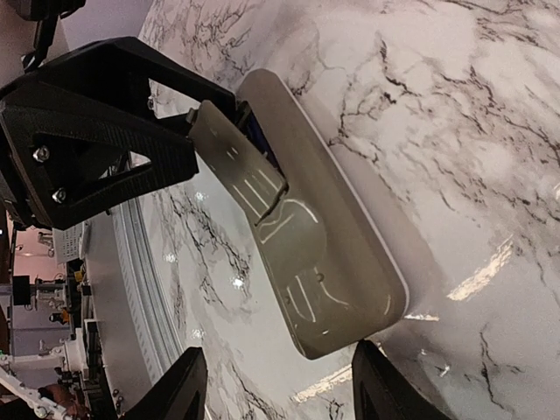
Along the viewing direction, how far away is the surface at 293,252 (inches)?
Roughly 4.1 in from the viewpoint.
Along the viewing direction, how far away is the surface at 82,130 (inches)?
Roughly 3.5 in from the viewpoint.
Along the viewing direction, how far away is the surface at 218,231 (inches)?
Roughly 7.4 in from the viewpoint.
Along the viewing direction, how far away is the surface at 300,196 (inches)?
Roughly 4.1 in from the viewpoint.
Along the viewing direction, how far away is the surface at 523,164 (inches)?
Roughly 2.6 in from the viewpoint.
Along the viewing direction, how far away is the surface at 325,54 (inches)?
Roughly 5.0 in from the viewpoint.
